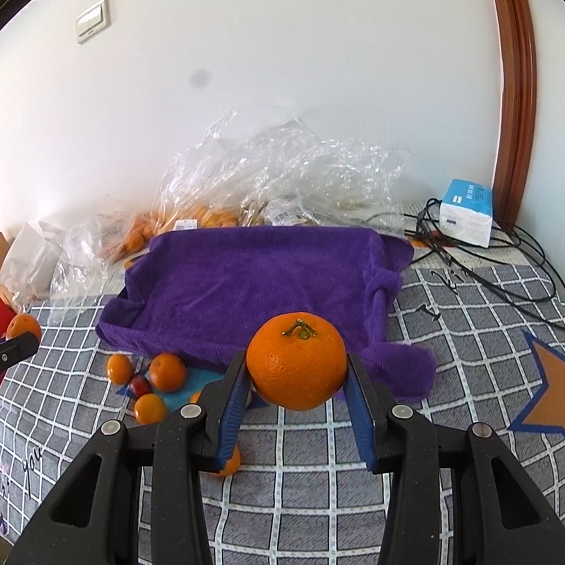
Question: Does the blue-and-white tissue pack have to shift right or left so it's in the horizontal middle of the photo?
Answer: Left.

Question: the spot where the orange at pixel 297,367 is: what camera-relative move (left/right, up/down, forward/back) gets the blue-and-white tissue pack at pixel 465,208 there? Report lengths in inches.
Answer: 9.9 inches to the left, 5.8 inches down and 9.7 inches back.

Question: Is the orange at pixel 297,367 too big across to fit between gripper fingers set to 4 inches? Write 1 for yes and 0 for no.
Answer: 0

